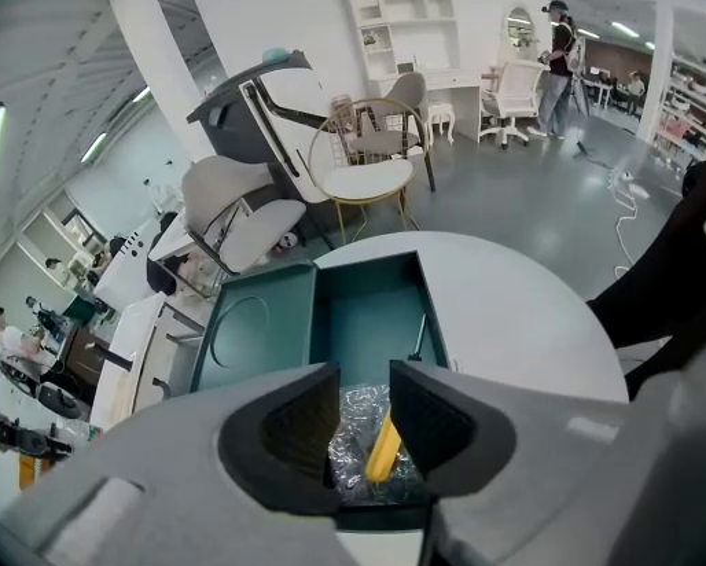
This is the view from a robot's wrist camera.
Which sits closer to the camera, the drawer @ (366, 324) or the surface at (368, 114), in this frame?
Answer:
The drawer @ (366, 324).
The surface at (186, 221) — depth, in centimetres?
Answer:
73.3 centimetres.
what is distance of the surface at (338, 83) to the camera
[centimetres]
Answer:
158.5 centimetres.
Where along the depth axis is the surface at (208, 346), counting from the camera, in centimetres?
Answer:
21.8 centimetres.
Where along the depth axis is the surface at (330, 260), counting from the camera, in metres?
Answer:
0.338 metres.
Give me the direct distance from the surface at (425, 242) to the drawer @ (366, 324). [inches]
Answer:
6.0 inches.
